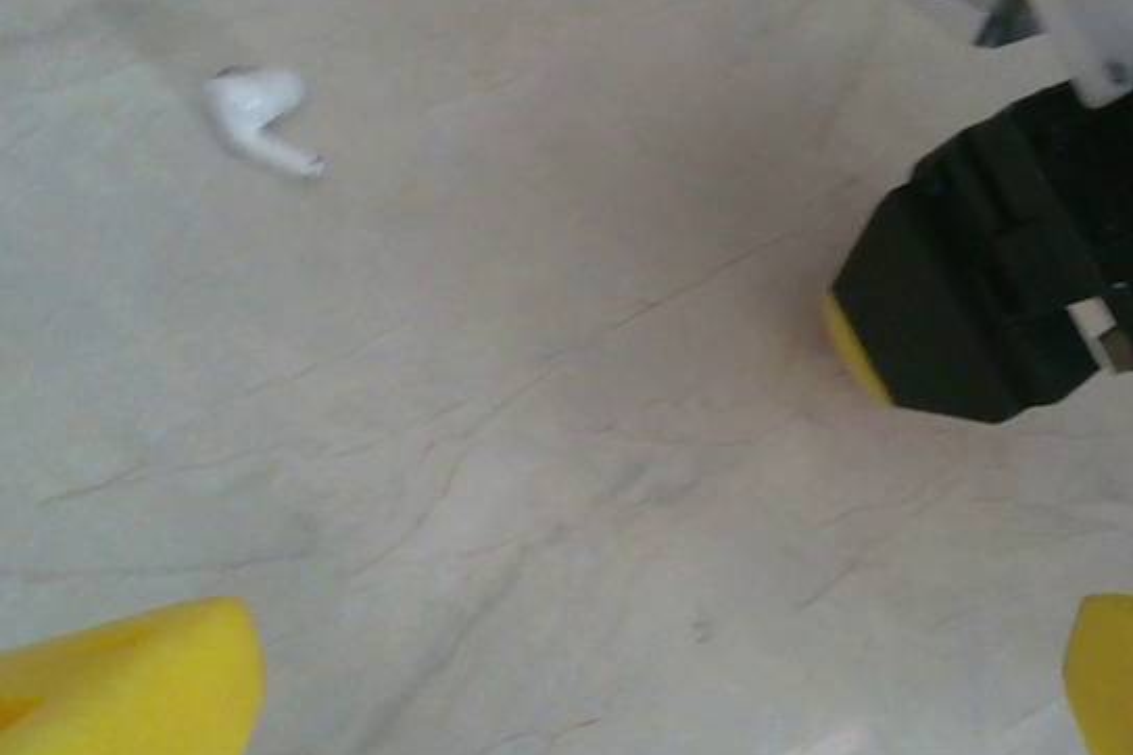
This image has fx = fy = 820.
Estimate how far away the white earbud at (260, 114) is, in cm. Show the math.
Physical size ~ 2.5 cm
Edge pixels: (249, 70), (273, 167)
Size in the image = sqrt((273 - 249)**2 + (167 - 70)**2) = 100 px
Distance from the camera = focal length * physical size / size in the image = 820 * 2.5 / 100 = 20.5 cm
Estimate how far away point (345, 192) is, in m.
0.219
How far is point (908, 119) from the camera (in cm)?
30.8
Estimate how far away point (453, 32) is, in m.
0.244
